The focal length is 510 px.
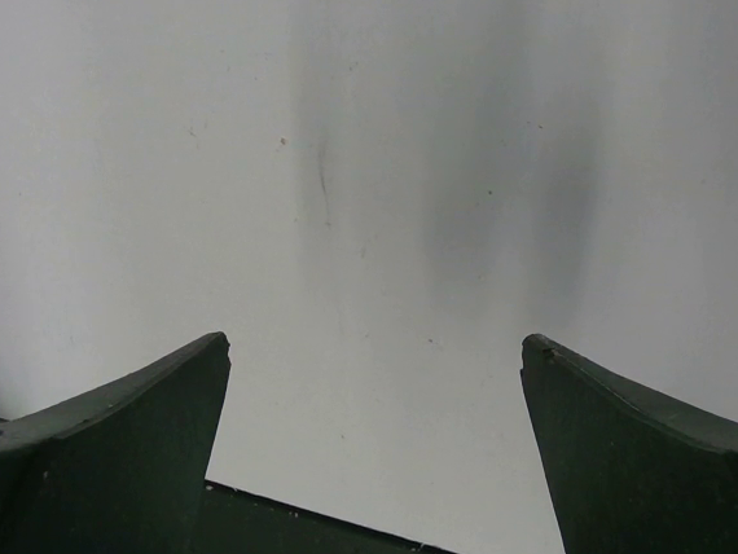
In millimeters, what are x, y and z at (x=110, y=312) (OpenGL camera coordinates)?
(-200, -28, -393)

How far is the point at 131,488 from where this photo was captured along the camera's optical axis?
0.09 m

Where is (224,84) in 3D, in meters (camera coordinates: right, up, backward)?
(-0.088, 0.117, -0.310)

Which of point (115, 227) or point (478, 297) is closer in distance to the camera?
point (478, 297)

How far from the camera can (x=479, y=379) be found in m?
0.28

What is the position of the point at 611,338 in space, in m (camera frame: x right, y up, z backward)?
(0.119, -0.030, -0.244)

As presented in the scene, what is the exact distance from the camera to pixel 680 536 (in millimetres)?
70

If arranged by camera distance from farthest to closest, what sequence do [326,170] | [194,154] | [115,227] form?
[115,227] > [194,154] > [326,170]

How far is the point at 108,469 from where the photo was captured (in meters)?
0.08

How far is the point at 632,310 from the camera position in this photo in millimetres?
238

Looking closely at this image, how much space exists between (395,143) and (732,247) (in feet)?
0.54

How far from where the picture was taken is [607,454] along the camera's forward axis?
9.2cm

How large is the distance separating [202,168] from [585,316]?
0.807 ft

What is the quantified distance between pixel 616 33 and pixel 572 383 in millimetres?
183

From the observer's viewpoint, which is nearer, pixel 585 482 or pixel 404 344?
pixel 585 482

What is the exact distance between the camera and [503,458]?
0.919 ft

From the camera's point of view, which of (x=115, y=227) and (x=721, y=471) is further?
(x=115, y=227)

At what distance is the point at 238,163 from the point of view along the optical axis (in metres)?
0.32

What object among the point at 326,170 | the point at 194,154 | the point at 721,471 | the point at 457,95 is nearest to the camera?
the point at 721,471

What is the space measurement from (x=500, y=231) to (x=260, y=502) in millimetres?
260

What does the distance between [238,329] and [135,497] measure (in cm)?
25.4

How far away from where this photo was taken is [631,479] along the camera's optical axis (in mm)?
84

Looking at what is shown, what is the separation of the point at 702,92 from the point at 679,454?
200mm
